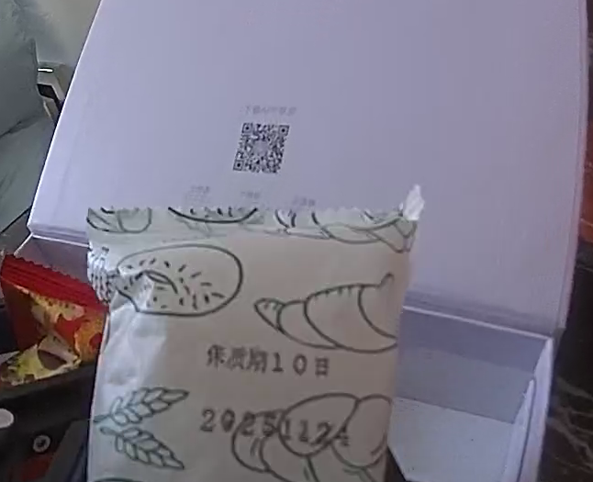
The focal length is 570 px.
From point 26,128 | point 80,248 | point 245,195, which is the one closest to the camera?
point 245,195

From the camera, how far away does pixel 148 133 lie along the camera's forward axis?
0.736 feet

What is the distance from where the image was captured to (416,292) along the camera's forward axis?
172 millimetres

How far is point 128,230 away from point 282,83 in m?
0.11

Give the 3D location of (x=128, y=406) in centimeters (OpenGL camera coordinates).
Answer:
(-2.8, -2.8, -9.0)

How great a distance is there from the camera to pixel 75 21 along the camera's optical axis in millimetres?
702

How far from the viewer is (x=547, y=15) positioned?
0.17 m

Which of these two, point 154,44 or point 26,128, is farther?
point 26,128

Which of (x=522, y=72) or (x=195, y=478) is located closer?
(x=195, y=478)

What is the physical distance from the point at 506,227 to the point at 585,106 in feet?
0.17

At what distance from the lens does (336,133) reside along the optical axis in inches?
7.61

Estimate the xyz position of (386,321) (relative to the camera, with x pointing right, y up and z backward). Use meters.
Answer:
(0.015, -0.013, -0.091)

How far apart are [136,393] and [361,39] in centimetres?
15.6

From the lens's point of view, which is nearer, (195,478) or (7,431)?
(195,478)

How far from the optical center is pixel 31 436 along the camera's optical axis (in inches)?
4.58

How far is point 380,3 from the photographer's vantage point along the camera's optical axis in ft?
0.65

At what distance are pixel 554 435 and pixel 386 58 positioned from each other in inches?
5.99

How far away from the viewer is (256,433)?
0.09 metres

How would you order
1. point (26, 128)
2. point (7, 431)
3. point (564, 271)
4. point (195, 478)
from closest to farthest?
point (195, 478)
point (7, 431)
point (564, 271)
point (26, 128)

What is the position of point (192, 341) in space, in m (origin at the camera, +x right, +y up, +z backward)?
(-0.018, -0.017, -0.093)

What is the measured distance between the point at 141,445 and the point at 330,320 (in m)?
0.04

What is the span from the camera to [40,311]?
14.7 centimetres
